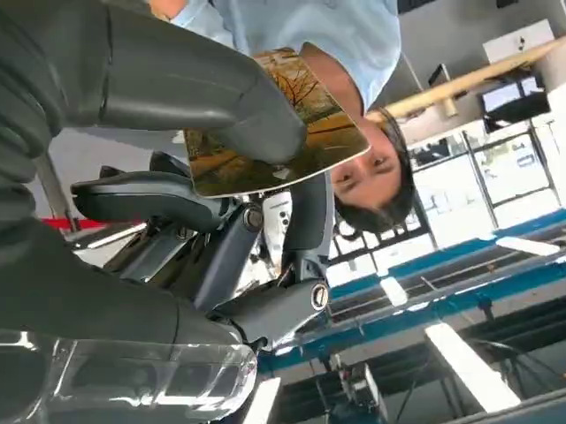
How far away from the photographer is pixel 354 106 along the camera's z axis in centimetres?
83.8

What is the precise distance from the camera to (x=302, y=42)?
2.648 feet

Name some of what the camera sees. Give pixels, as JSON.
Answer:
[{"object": "card", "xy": [327, 134]}]

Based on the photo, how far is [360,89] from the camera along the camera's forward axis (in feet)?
2.734

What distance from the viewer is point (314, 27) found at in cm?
79.9
